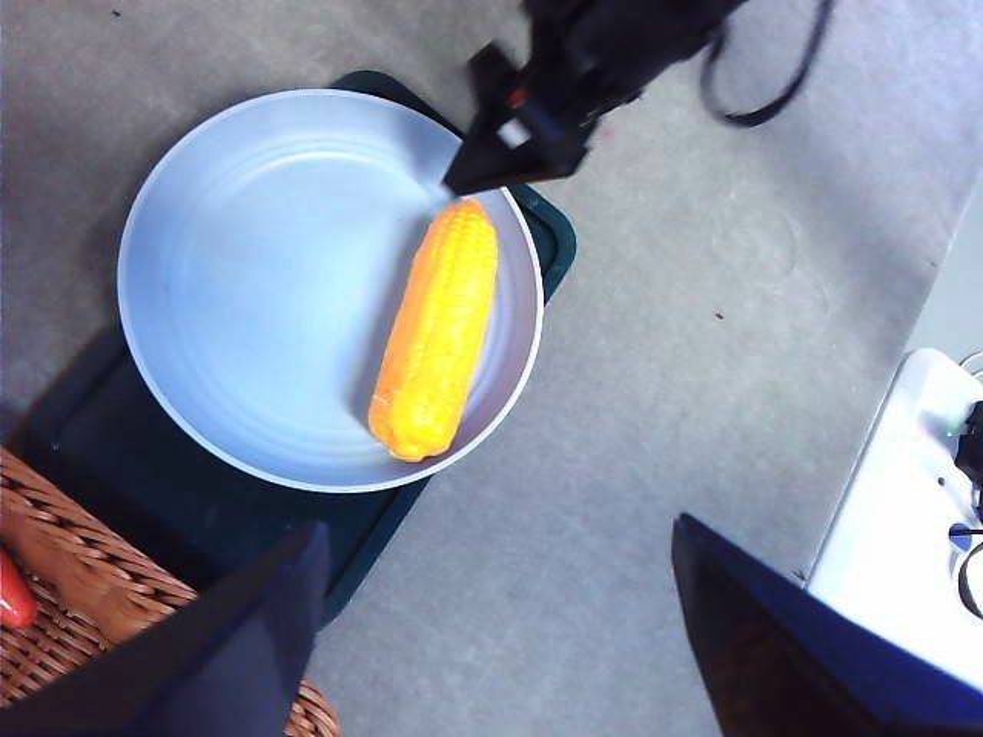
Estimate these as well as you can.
the corn @ (440,329) / the plate @ (231,278) distance: 11.0 cm
